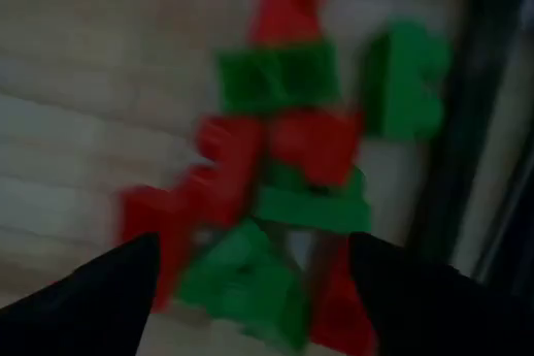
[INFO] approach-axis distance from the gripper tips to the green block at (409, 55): 10.2 centimetres
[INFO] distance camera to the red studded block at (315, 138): 17.8 centimetres
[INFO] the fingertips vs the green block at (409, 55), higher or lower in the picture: lower
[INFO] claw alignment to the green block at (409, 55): right by 9.0 centimetres and up by 5.9 centimetres
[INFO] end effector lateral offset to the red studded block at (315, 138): right by 3.7 centimetres
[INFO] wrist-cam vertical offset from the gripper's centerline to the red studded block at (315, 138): up by 1.7 centimetres
